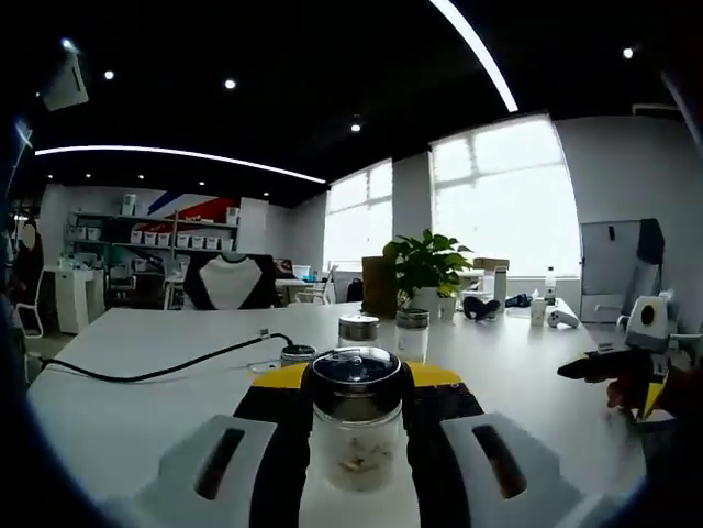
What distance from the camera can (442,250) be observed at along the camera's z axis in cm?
91.5

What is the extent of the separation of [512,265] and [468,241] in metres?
0.579

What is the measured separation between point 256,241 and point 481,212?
440.3cm

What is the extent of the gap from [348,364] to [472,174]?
2.774 meters

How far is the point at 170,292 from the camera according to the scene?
82.97 inches

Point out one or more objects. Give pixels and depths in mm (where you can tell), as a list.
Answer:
- black cable [155,373]
- seasoning bottle [353,428]: 85 mm
- potted plant [423,267]: 913 mm
- short jar [297,354]: 237 mm

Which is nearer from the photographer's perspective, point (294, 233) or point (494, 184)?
point (494, 184)

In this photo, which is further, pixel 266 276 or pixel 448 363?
pixel 266 276

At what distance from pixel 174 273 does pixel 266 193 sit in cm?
277.4

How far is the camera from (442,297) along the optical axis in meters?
0.871

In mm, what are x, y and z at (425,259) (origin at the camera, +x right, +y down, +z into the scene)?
(270, -16, 912)

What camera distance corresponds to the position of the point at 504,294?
3.115 ft

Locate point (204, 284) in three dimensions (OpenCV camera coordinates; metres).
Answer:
(-0.713, 0.099, 0.894)

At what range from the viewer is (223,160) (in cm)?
286.1

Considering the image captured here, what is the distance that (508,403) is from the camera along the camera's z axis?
0.232 m

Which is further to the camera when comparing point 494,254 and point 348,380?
point 494,254

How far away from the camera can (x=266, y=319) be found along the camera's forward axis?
2.480 ft

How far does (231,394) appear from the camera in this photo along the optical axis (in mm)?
253
